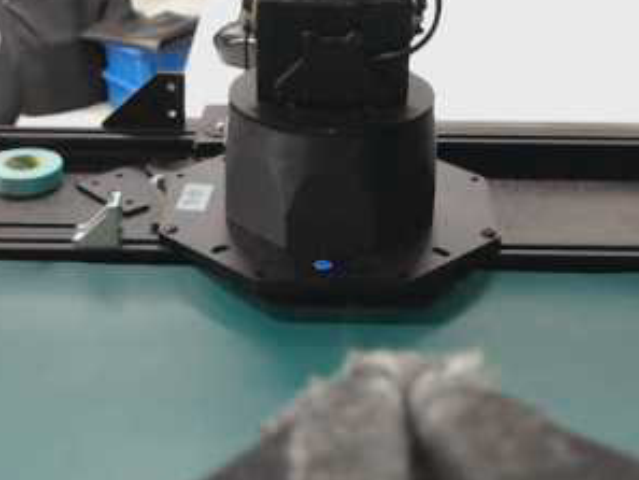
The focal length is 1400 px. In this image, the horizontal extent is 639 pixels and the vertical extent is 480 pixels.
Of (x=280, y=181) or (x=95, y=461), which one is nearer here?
(x=95, y=461)

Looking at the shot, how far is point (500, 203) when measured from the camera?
89.7 cm

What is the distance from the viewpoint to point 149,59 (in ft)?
9.64

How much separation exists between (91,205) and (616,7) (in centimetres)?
60.6

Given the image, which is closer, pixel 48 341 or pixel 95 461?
pixel 95 461

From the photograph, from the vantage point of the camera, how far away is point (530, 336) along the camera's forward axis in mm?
744

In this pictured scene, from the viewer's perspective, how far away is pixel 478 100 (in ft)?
3.50

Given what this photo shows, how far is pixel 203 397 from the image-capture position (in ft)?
2.23

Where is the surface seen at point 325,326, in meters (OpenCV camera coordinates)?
(0.003, 0.046, 0.747)

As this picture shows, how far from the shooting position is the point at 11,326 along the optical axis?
0.73m

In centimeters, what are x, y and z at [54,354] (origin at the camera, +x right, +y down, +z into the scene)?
(-13.6, 5.8, 71.2)

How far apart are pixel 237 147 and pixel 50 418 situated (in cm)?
20.5

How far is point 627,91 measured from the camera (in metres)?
1.09

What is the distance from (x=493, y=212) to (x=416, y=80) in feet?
0.39

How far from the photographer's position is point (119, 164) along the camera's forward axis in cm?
94.8

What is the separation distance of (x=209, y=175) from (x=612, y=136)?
282 millimetres

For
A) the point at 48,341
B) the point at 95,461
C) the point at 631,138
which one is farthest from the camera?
the point at 631,138

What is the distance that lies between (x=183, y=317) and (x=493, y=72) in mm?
462

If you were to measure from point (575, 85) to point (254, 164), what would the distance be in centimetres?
40.9

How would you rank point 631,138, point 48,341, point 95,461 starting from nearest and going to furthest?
point 95,461
point 48,341
point 631,138

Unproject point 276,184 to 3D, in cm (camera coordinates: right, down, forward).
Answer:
(-2.4, -3.0, 76.9)

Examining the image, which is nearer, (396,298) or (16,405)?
(16,405)

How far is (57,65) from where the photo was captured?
3035 millimetres
